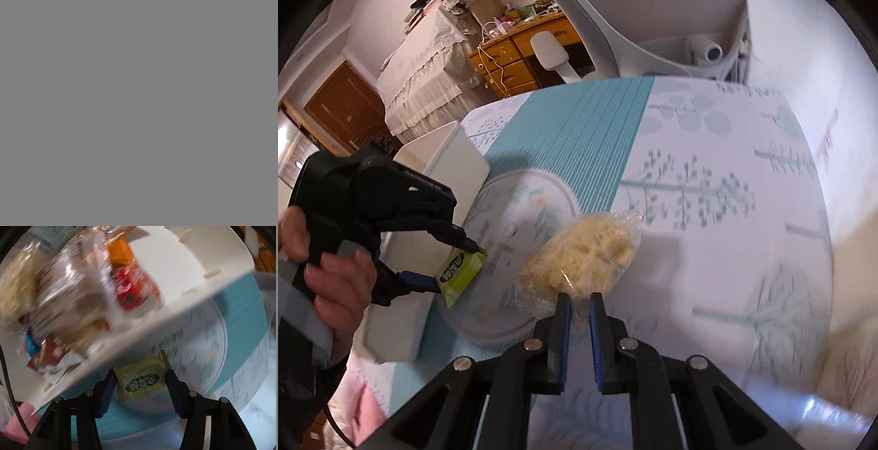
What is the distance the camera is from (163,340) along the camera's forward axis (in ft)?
0.36

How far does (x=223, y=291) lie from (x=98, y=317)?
0.508 feet

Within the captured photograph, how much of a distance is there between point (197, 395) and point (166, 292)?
0.10 m

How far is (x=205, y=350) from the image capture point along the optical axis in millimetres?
116

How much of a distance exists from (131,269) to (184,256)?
6.5cm

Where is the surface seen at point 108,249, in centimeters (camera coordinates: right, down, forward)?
(-3.3, -9.9, 9.3)

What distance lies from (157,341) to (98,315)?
2.48 inches

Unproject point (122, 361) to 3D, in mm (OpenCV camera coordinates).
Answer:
(-16, 24, 112)

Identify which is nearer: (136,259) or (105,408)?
(105,408)

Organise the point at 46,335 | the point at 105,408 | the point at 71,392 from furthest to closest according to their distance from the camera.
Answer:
the point at 71,392 → the point at 46,335 → the point at 105,408

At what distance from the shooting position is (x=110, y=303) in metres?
0.10

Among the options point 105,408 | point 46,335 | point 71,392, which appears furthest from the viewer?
point 71,392

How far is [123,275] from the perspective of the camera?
0.322 ft

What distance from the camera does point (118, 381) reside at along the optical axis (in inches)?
4.11

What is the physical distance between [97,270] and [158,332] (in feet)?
0.30

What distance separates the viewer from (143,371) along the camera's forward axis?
0.328 feet

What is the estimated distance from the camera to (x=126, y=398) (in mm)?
103

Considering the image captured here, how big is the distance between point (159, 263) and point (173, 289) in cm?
3.3

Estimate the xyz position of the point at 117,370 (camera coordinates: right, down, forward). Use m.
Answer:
(-0.020, 0.030, 0.102)

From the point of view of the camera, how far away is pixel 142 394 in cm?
10.0

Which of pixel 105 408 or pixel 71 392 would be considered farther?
pixel 71 392

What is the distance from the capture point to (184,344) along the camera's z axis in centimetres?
11.2
